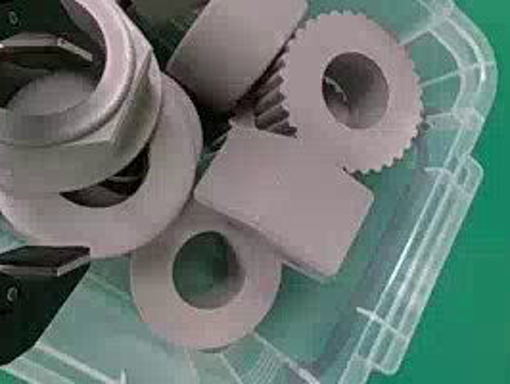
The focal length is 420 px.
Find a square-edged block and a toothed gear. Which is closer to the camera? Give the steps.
Square-edged block: at (271, 185), depth: about 19.8 cm
Toothed gear: at (342, 50), depth: about 26.2 cm
Depths: 19.8 < 26.2
Closer: square-edged block
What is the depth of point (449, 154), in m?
0.241
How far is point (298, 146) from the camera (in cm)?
20.6
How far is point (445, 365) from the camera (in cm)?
39.0
